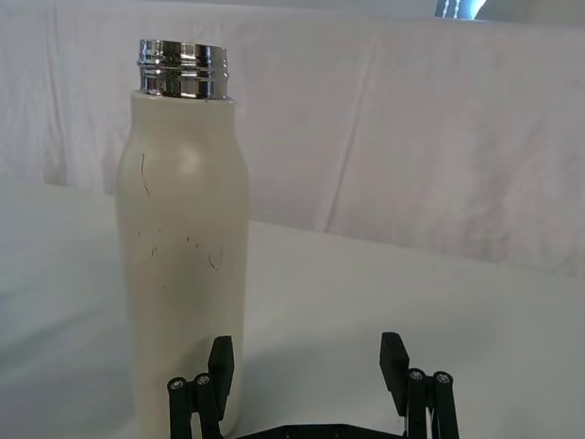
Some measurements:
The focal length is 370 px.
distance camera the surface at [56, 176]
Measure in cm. 72.5 centimetres.
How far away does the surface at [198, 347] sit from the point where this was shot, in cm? 17.8 centimetres.
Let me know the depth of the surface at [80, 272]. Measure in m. 0.400 metres.
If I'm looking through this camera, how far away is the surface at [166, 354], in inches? 6.9 inches.
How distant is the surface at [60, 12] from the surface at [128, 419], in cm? 66.8 centimetres.
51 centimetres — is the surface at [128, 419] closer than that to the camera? Yes.
